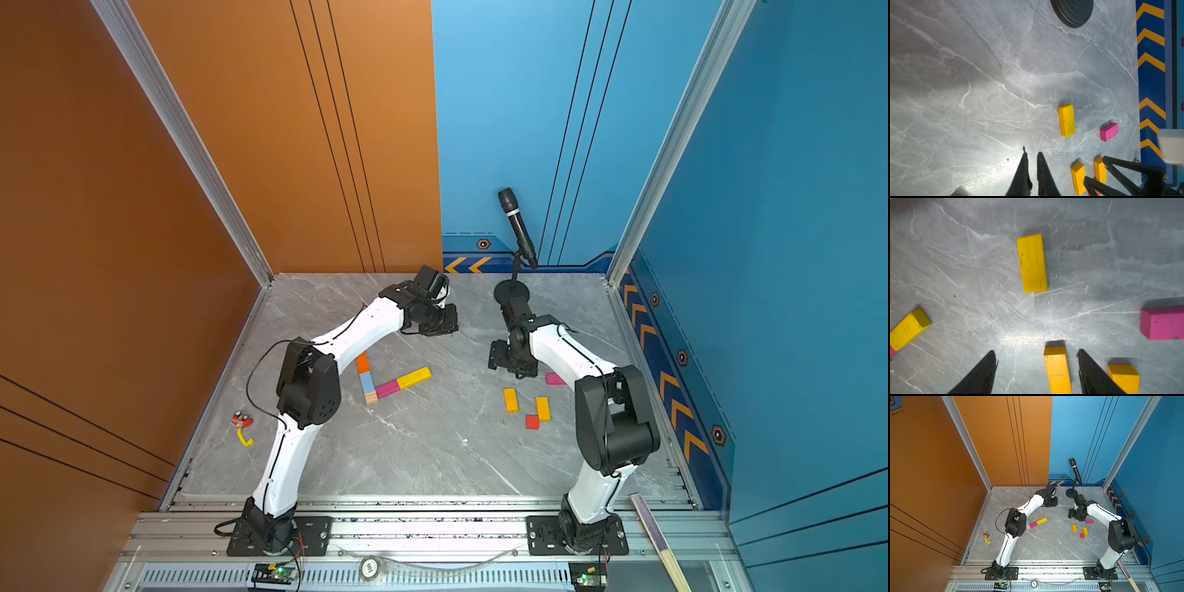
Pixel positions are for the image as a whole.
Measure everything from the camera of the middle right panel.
Query: What's the range from the camera to the loose yellow block at x=1032, y=263?
Result: 12.7 cm
Query: How far forward, along the gripper's axis, is the amber block at x=1057, y=367 from the tips of the jaws?
Result: 2.8 cm
Query: how far is the amber block at x=1057, y=367 off the gripper centerline, left or right?
Result: 2.6 cm to the right
Query: Tell me the sideways distance I'd have to cover to line up with the loose yellow block at x=1032, y=263.
Result: 0.6 cm to the left
